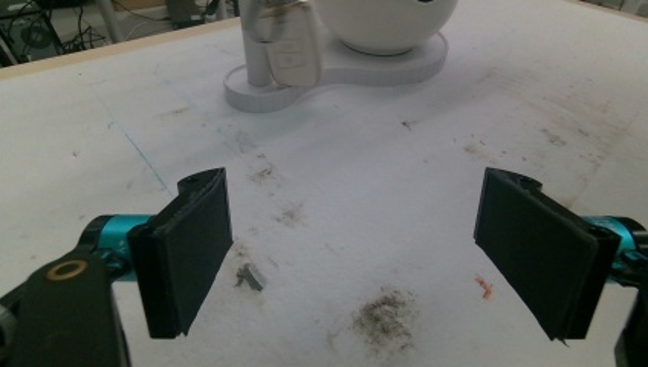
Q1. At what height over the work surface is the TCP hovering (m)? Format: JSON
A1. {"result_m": 0.063}

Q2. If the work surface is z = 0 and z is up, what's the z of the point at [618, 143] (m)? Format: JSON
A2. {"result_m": 0.000}

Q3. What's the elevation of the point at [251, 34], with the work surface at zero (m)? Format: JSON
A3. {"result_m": 0.054}

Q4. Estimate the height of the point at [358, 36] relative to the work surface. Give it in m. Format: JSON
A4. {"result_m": 0.035}

